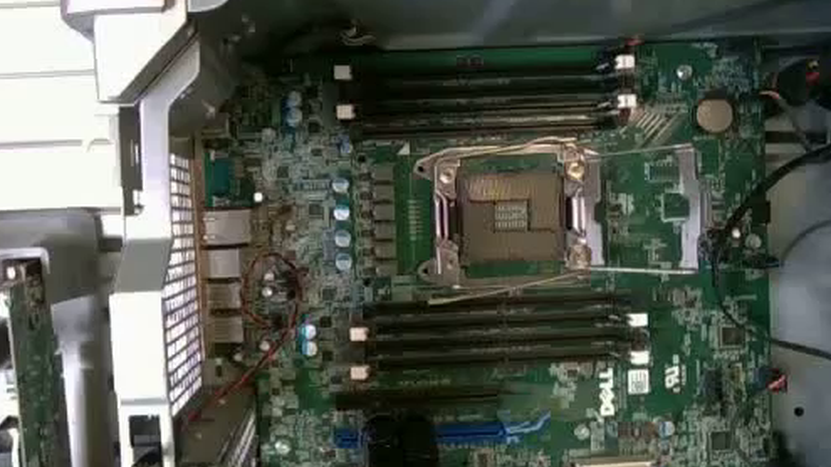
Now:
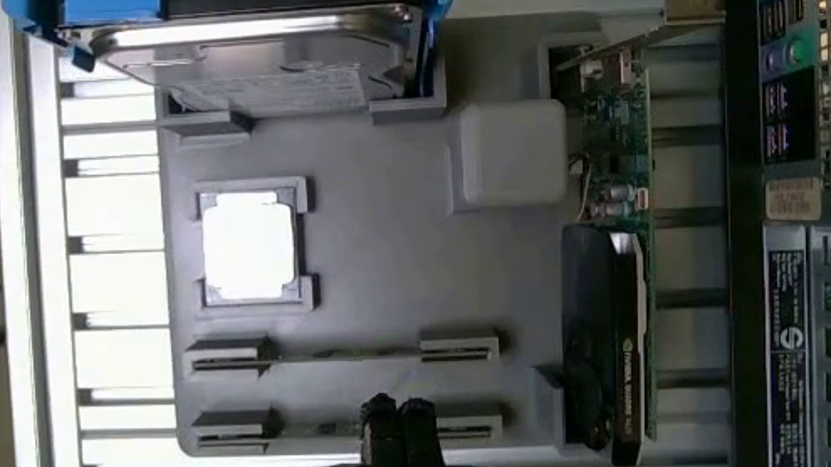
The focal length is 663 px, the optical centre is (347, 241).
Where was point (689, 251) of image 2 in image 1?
hidden
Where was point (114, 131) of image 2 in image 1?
out of view
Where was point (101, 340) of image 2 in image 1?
out of view
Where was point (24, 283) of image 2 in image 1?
out of view
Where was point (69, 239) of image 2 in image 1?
out of view
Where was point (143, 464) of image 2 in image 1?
out of view
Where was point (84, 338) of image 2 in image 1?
out of view
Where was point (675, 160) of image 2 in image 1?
hidden
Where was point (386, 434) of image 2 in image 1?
on the gripper
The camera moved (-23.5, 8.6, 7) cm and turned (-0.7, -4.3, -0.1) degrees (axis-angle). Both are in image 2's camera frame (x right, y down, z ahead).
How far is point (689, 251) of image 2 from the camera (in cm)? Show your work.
Match in image 1: hidden, so can't triangulate
Depth: about 31.9 cm
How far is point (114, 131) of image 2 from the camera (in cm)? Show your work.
Match in image 1: out of view, so can't triangulate
Depth: about 33.7 cm
